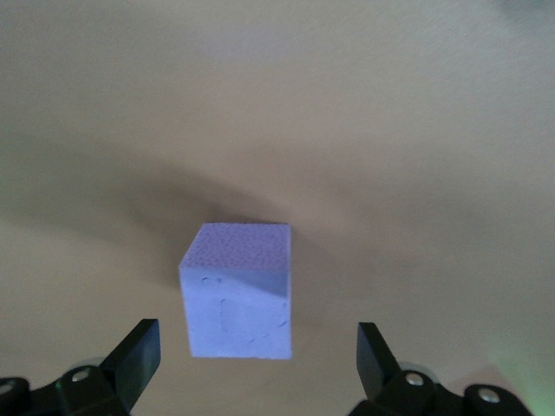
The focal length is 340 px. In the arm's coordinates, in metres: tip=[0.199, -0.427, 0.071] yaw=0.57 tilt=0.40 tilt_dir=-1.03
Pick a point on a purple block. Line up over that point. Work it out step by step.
Purple block: at (236, 264)
Going straight down, the gripper lands at: (261, 312)
Gap right in the image ≈ -0.012 m
Gap up in the image ≈ 0.026 m
Image right, in the arm's axes = (cos(yaw), sin(yaw)) = (cos(0.57), sin(0.57)) = (0.842, 0.540)
Image up, in the arm's axes = (-sin(yaw), cos(yaw)) = (-0.540, 0.842)
Move = gap right * image right + gap up * image up = -0.012 * (0.842, 0.540) + 0.026 * (-0.540, 0.842) = (-0.024, 0.015) m
New position = tip + move = (0.199, -0.427) + (-0.024, 0.015) = (0.175, -0.412) m
Distance to move = sqrt((-0.024)^2 + 0.015^2) = 0.028 m
Lined up before the move (within 0.02 m)? 0.028 >= 0.02, so no
